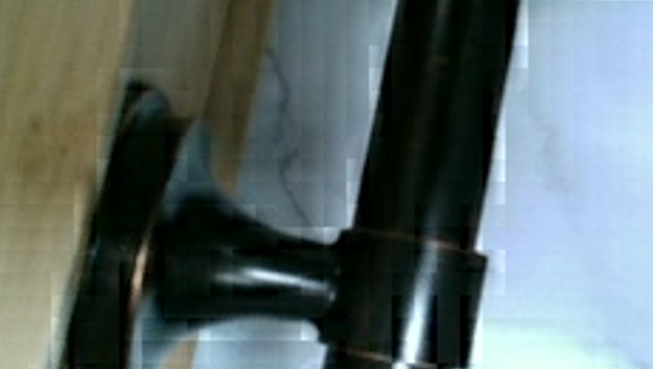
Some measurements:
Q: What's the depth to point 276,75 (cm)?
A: I'd estimate 23.1 cm.
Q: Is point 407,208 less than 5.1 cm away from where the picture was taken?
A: No.
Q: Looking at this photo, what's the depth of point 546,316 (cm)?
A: 22.8 cm.
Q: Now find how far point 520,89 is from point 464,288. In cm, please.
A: 12.0 cm or so.
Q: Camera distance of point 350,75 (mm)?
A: It's roughly 231 mm from the lens.
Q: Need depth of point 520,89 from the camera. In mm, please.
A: I'd estimate 236 mm.
